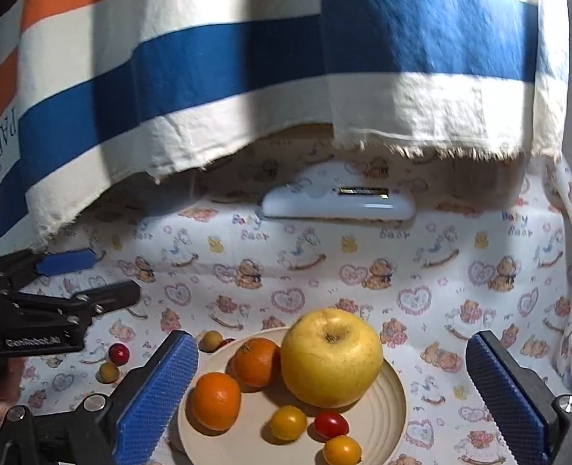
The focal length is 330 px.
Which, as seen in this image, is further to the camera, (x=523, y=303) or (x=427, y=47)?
(x=523, y=303)

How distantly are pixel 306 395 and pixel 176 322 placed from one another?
20.3 cm

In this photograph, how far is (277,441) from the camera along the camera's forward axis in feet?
0.768

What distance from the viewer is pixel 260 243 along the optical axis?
319 mm

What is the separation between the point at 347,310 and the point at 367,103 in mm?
213

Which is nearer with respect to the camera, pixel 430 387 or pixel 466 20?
pixel 466 20

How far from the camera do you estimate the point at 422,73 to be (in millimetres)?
179

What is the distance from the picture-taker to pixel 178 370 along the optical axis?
0.095 metres

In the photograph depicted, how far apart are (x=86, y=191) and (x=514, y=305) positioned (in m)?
0.432

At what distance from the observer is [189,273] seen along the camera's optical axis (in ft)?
1.153

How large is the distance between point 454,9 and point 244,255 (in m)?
0.279

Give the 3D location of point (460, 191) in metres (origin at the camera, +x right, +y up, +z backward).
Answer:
(0.177, 0.044, -0.303)

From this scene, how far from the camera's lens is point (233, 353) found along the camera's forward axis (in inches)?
12.54

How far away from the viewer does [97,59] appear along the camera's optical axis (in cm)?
24.2

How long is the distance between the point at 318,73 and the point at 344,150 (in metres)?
0.125

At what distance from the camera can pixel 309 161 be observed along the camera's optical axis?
15.72 inches

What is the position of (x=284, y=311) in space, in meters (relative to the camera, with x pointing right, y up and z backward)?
(-0.003, -0.085, -0.350)

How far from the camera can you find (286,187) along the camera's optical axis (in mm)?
316

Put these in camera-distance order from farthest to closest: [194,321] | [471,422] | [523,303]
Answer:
[194,321], [523,303], [471,422]

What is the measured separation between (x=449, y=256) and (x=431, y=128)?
0.491ft

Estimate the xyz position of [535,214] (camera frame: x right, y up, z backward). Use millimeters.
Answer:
(247, 20, -260)

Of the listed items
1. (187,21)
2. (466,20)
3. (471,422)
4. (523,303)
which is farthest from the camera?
(523,303)

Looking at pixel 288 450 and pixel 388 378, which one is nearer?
pixel 288 450
